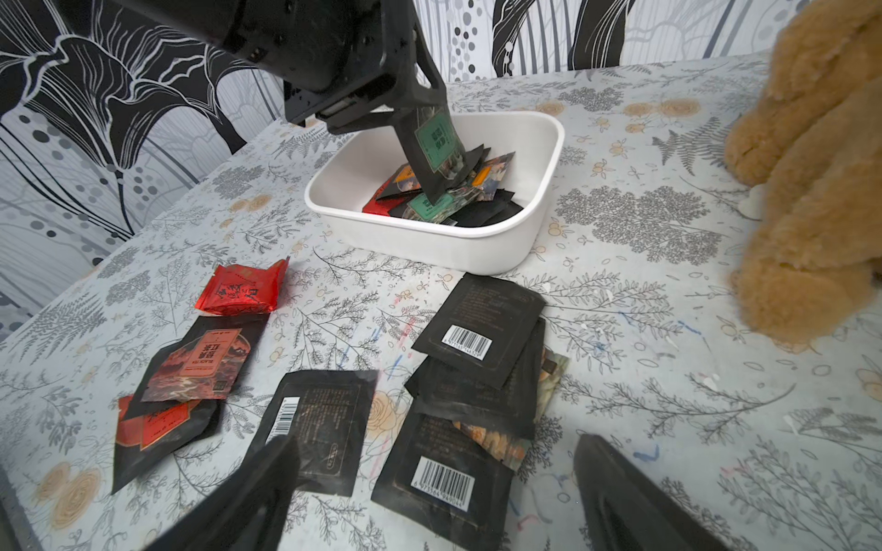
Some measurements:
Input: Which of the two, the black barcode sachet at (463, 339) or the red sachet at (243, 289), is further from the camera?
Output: The red sachet is farther.
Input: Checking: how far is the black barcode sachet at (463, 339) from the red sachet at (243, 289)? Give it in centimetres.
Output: Around 23.2 cm.
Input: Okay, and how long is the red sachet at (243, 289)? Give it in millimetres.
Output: It's 89 mm long.
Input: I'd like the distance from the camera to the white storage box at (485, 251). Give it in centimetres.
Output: It's roughly 24.1 cm from the lens.
